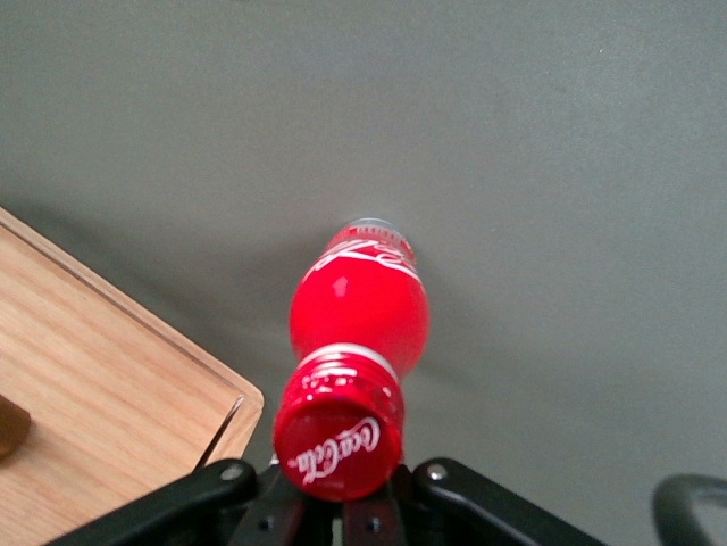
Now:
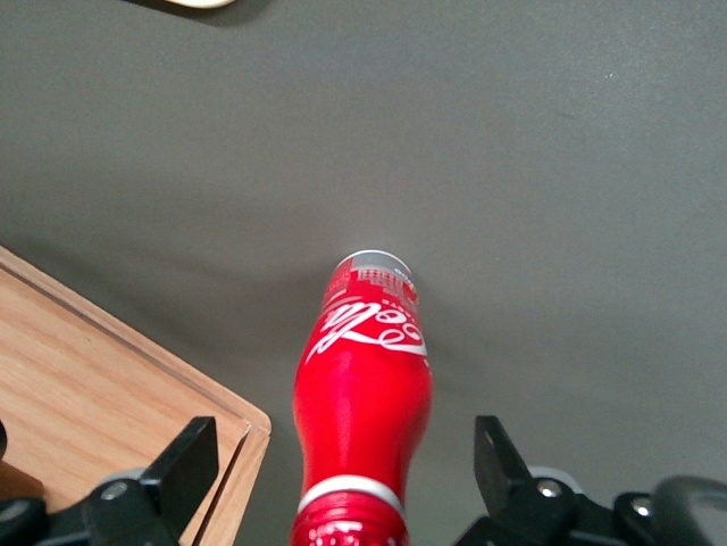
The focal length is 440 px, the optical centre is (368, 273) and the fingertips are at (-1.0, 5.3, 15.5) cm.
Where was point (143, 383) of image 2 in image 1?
[136, 344]
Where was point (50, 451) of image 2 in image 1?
[39, 388]
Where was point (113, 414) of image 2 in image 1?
[104, 366]
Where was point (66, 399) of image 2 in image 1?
[58, 346]
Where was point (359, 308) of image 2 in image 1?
[357, 242]
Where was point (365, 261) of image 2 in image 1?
[363, 222]
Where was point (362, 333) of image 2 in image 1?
[360, 253]
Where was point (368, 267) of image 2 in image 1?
[367, 225]
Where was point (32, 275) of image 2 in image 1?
[31, 237]
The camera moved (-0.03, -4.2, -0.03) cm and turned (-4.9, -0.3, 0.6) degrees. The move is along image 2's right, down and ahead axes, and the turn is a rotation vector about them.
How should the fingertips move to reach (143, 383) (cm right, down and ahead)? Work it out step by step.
Match in image 1: (136, 344)
Lens distortion: small
Without the rotation = (136, 344) rotated by (4.9, 0.3, -0.6) degrees = (142, 308)
Disparity in y = 308 − 383 = -75 px
Pixels from centre = 308 − 273 = 35 px
Depth = (focal length × move down − pixels from centre × move ahead) / disparity = (440 × (-4.2) − 35 × (-0.03)) / (-75) = (-1848 − (-1.05)) / (-75) = -1846.95 / (-75) = 24.6 cm
Right of the camera ≈ -12.7 cm
Down from the camera ≈ 6.3 cm
From the fingertips = (right, down, depth) − fingertips = (-12.7, 6.3, 24.6) − (-1.0, 5.3, 15.5) = (-11.7, 1.0, 9.1) cm
Would closing now pinch that exact spot? no
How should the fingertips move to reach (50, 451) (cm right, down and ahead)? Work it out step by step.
Match in image 1: (39, 388)
Lens distortion: small
Without the rotation = (39, 388) rotated by (4.9, 0.3, -0.6) degrees = (50, 352)
Disparity in y = 352 − 451 = -99 px
Pixels from centre = 352 − 273 = 79 px
Depth = (focal length × move down − pixels from centre × move ahead) / disparity = (440 × (-4.2) − 79 × (-0.03)) / (-99) = (-1848 − (-2.37)) / (-99) = -1845.63 / (-99) = 18.6 cm
Right of the camera ≈ -13.6 cm
Down from the camera ≈ 7.7 cm
From the fingertips = (right, down, depth) − fingertips = (-13.6, 7.7, 18.6) − (-1.0, 5.3, 15.5) = (-12.6, 2.4, 3.1) cm
Would closing now pinch that exact spot? no
